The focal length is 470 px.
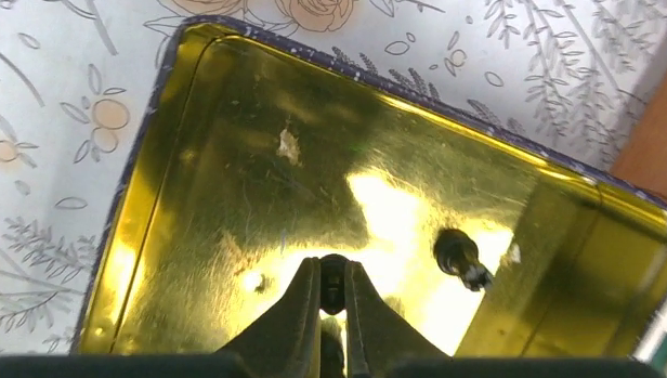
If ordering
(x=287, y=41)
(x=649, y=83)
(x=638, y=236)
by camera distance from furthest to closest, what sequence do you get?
(x=649, y=83) > (x=638, y=236) > (x=287, y=41)

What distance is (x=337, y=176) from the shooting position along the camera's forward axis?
7.04 inches

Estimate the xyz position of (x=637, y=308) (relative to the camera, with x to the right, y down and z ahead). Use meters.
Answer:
(0.103, 0.040, 0.152)

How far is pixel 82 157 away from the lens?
0.18 metres

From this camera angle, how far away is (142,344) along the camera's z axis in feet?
0.63

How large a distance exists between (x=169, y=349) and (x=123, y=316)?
0.02 meters

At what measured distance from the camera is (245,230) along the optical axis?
182mm

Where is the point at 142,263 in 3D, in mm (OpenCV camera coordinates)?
(-75, 29, 182)

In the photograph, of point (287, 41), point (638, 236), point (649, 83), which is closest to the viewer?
point (287, 41)

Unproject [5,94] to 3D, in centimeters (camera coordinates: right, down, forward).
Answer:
(-11.7, -3.4, 16.9)

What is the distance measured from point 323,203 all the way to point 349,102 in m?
0.04

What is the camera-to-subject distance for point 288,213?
0.18 m

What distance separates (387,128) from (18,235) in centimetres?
14.8

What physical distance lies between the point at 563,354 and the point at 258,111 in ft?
0.49

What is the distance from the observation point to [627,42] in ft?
0.58

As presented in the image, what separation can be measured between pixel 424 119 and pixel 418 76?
0.02 m

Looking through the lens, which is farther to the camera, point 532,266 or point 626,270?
point 532,266

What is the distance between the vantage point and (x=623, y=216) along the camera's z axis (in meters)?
0.17

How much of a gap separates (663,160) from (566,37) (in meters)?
0.06

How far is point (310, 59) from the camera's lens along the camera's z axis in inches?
4.79

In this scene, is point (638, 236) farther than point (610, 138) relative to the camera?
No

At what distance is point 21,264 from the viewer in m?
0.18
